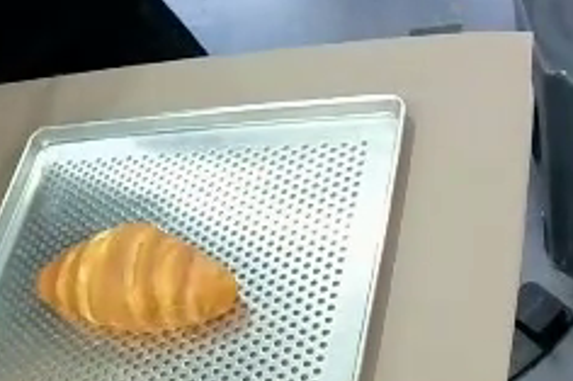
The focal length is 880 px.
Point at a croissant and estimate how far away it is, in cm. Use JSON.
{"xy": [137, 277], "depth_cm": 52.9}
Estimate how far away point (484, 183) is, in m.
0.500
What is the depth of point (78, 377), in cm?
56.2
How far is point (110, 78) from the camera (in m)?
0.707
